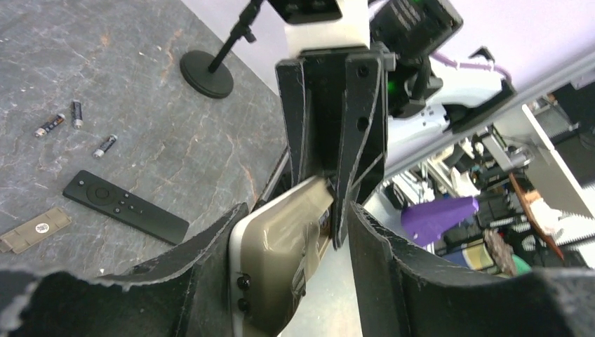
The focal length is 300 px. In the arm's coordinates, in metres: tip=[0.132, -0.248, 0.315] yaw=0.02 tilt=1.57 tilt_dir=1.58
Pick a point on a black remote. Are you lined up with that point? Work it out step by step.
Black remote: at (93, 192)
Where the gripper would land if it went straight down: (297, 208)
Offset right in the picture ≈ -0.082 m
Offset up in the picture ≈ 0.132 m
Picture right, in the arm's axes = (cos(yaw), sin(yaw)) = (cos(0.02), sin(0.02)) = (1.000, 0.020)
Picture up, in the arm's axes = (-sin(yaw), cos(yaw)) = (-0.020, 1.000)
Move = offset right × picture right + offset up × picture up = -0.082 × (1.000, 0.020) + 0.132 × (-0.020, 1.000) = (-0.085, 0.130) m
New position = tip + move = (0.132, -0.248) + (-0.085, 0.130) = (0.047, -0.118) m
Distance to move = √((-0.085)² + 0.130²) = 0.155 m
Lined up (within 0.02 m)? 0.155 ≥ 0.02, so no
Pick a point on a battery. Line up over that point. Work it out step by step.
Battery: at (112, 138)
Where the gripper would land if it went straight down: (297, 208)
Offset right in the picture ≈ -0.093 m
Offset up in the picture ≈ 0.221 m
Picture right, in the arm's axes = (cos(yaw), sin(yaw)) = (cos(0.02), sin(0.02)) = (1.000, 0.020)
Picture up, in the arm's axes = (-sin(yaw), cos(yaw)) = (-0.020, 1.000)
Move = offset right × picture right + offset up × picture up = -0.093 × (1.000, 0.020) + 0.221 × (-0.020, 1.000) = (-0.097, 0.219) m
New position = tip + move = (0.132, -0.248) + (-0.097, 0.219) = (0.035, -0.029) m
Distance to move = √((-0.097)² + 0.219²) = 0.240 m
Lined up before moving (within 0.02 m)? 0.240 ≥ 0.02, so no
